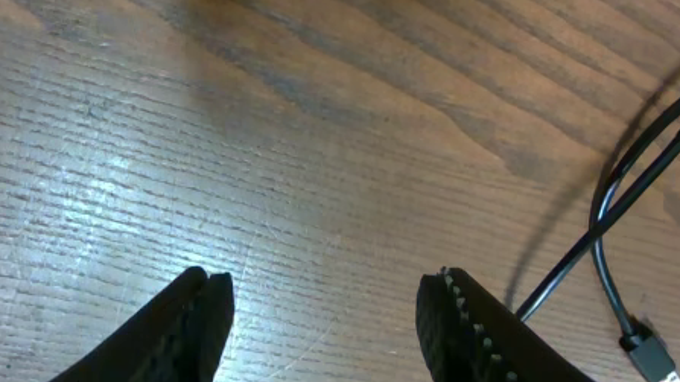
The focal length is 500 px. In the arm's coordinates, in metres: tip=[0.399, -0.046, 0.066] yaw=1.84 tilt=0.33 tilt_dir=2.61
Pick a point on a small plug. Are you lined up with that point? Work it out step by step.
Small plug: pixel (645, 349)
Going straight down, the gripper lands at: (268, 172)
Error right in the picture ≈ 0.172 m
Error up in the picture ≈ -0.096 m
Picture right, in the arm's axes = (cos(yaw), sin(yaw)) = (cos(1.84), sin(1.84)) = (-0.266, 0.964)
Picture up, in the arm's axes = (-sin(yaw), cos(yaw)) = (-0.964, -0.266)
Move = error right × picture right + error up × picture up = 0.172 × (-0.266, 0.964) + (-0.096) × (-0.964, -0.266) = (0.047, 0.191) m
New position = tip + move = (0.399, -0.046) + (0.047, 0.191) = (0.446, 0.145) m
Length of the move = √(0.047² + 0.191²) = 0.197 m
Lined up (within 0.02 m)? 0.197 ≥ 0.02, so no
